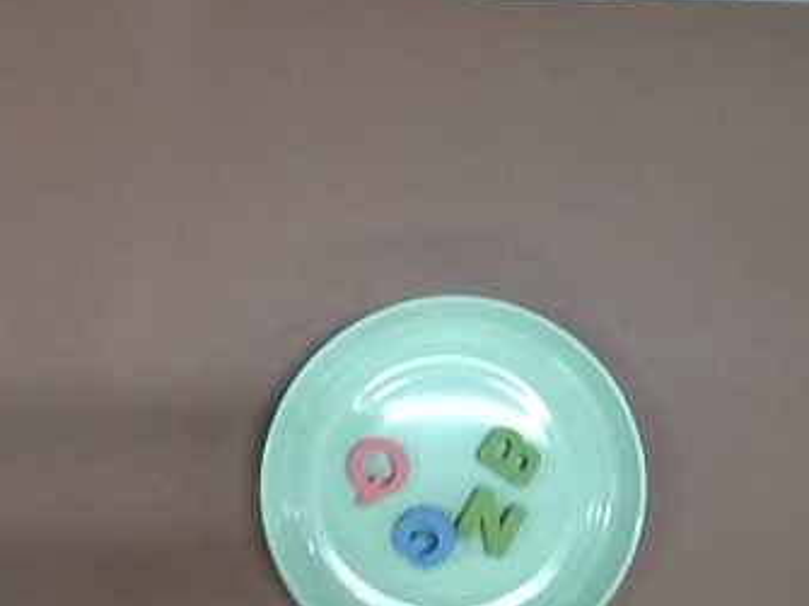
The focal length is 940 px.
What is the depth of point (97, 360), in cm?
50.9
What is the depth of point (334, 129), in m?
0.50
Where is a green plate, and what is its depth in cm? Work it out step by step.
Pixel: (457, 464)
Edge pixels: (262, 488), (645, 488)
Span in pixels = 645 - 262 = 383 px
Real span ≈ 19.8 cm
Depth = focal length * real span / span in pixels = 940 * 19.8 / 383 = 48.6 cm
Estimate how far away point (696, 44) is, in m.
0.49
